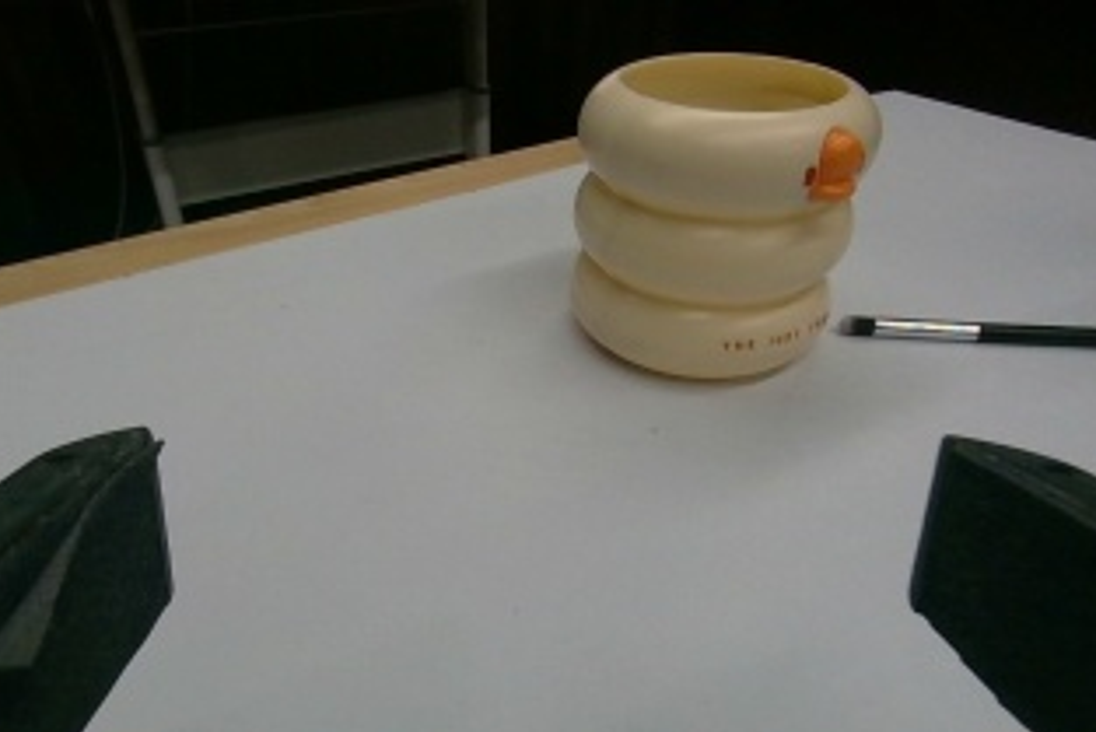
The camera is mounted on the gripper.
Straight-line distance, the brush @ x=1017, y=330 to the cup @ x=723, y=211: 16 cm.
In reality, the cup @ x=723, y=211 is 10 cm wide.
The camera sees the cup @ x=723, y=211 at a depth of 25 cm.
